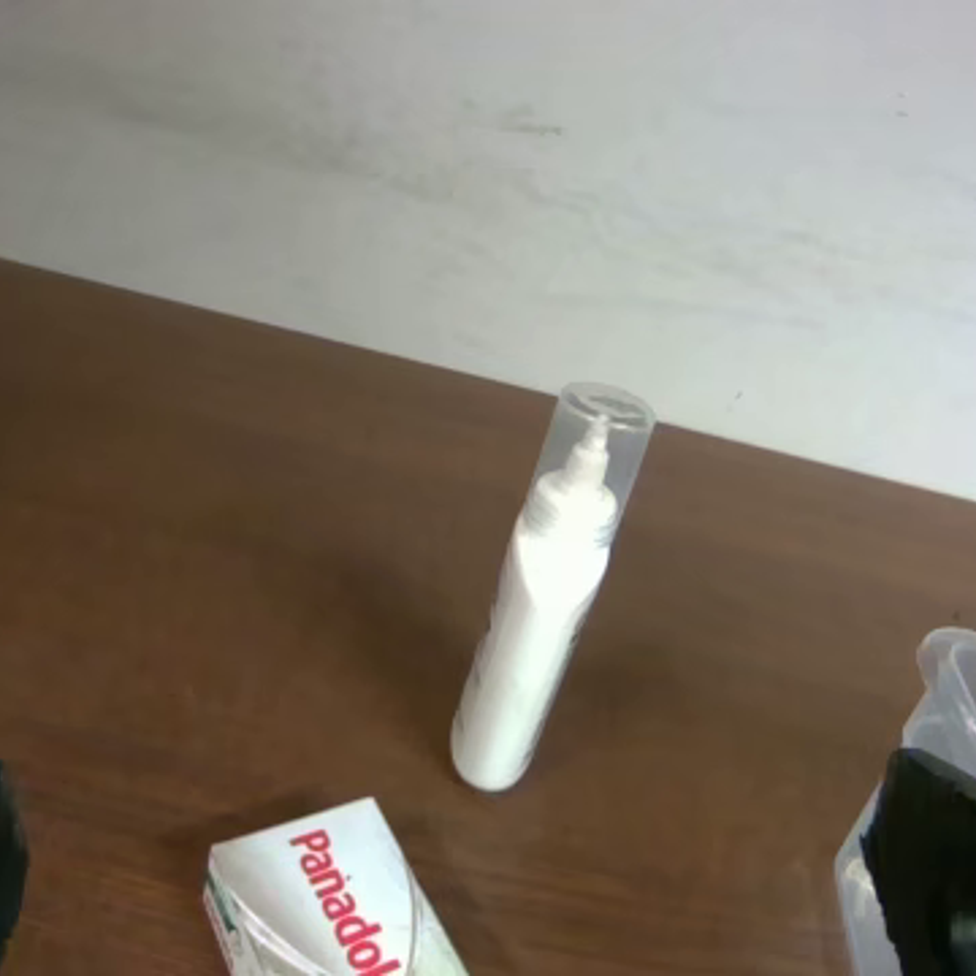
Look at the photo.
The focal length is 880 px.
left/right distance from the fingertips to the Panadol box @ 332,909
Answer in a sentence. Relative to the jaws, the side-to-side position of the Panadol box @ 332,909 is 3.2 centimetres left.
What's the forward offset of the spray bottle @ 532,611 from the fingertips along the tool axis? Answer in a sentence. Along the gripper's pointing direction, the spray bottle @ 532,611 lies ahead of the fingertips by 15.5 centimetres.
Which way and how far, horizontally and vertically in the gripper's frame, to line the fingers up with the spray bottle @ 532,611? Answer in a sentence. To center the spray bottle @ 532,611 on the tool axis, the gripper moves 2.3 centimetres right and 8.0 centimetres down.
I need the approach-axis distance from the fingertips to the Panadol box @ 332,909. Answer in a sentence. Only counting the approach direction, the Panadol box @ 332,909 is forward of the fingertip plane by 8.6 centimetres.
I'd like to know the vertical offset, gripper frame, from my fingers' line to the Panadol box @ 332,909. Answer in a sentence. The up/down offset of the Panadol box @ 332,909 from the tool axis, in the gripper's frame, is 12.7 centimetres down.
